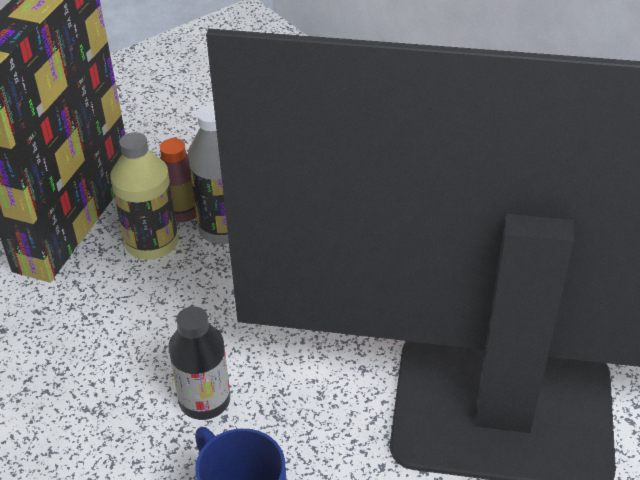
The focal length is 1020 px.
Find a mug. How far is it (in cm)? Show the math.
Position in the image: (238, 456)
Edge pixels: (199, 453), (283, 453)
Size in pixels = 283 - 199 = 84 px
True size ≈ 7.5 cm
Distance from the camera = focal length * true size / size in pixels = 1020 * 7.5 / 84 = 91.1 cm
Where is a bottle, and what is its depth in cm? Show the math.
Position in the image: (199, 365)
Edge pixels: (172, 367), (225, 358)
Size in pixels = sqrt((225 - 172)^2 + (367 - 358)^2) = 54 px
True size ≈ 5.3 cm
Distance from the camera = focal length * true size / size in pixels = 1020 * 5.3 / 54 = 100.1 cm
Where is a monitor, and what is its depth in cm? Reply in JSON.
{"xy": [444, 232], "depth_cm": 87.8}
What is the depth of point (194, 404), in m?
1.026
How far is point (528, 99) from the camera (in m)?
0.768
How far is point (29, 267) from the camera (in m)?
1.177
